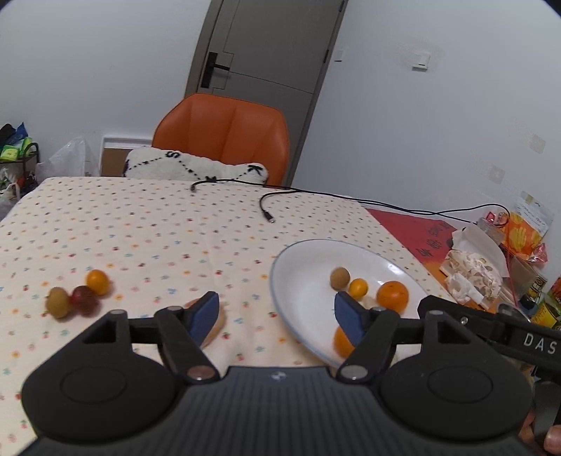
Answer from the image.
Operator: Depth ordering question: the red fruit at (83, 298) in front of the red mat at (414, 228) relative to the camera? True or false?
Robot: true
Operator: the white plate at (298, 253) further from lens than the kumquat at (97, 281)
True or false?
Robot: true
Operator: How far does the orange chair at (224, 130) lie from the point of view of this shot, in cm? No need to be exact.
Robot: roughly 87 centimeters
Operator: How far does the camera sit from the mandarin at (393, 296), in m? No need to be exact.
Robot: roughly 0.28 meters
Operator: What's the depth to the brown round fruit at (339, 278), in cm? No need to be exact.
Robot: roughly 30 centimeters
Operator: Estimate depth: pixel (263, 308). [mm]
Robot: roughly 262 millimeters
